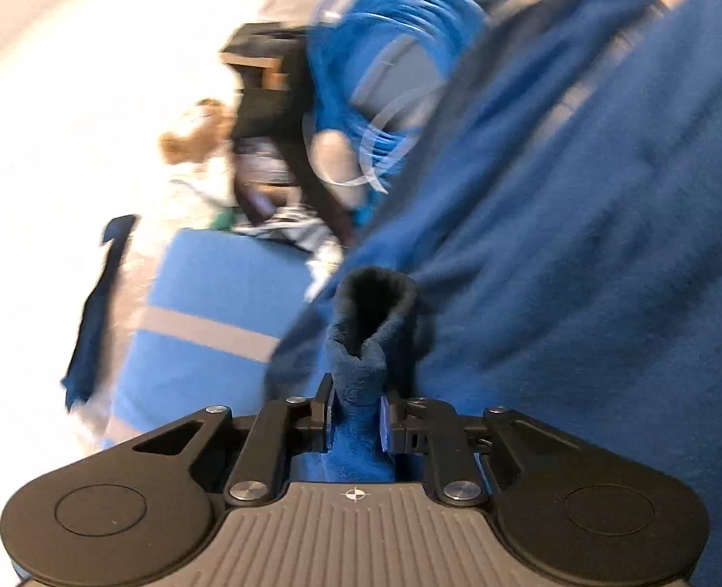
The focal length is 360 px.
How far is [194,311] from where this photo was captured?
1.795 feet

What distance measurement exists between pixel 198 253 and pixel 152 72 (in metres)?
0.95

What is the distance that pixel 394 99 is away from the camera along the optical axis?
0.46m

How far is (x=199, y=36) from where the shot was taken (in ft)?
3.53

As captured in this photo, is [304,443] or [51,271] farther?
[51,271]

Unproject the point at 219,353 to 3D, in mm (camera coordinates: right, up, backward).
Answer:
(-218, -92, -524)

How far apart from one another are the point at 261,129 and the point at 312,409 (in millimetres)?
580

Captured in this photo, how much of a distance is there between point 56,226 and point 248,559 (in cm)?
115.1

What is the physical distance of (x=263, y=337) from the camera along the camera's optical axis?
538 mm

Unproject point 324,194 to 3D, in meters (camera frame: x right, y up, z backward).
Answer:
(-0.056, 0.152, -0.537)

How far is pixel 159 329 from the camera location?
1.761 feet

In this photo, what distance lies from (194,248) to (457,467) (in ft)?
2.06

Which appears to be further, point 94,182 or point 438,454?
point 94,182

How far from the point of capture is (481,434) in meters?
0.09

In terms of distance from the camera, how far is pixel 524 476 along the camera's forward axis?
0.06 m

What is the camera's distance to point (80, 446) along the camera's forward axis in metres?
0.53

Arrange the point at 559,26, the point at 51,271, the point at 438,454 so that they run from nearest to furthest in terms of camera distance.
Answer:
the point at 438,454 < the point at 559,26 < the point at 51,271

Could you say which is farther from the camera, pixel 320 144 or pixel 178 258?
pixel 178 258

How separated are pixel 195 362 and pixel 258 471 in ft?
1.69

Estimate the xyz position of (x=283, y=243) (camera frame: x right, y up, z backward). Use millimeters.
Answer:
(-134, 86, -609)

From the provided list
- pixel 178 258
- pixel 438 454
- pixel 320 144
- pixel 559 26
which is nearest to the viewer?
pixel 438 454

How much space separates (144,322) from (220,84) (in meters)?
0.94

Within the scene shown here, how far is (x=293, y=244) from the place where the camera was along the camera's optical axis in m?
0.61
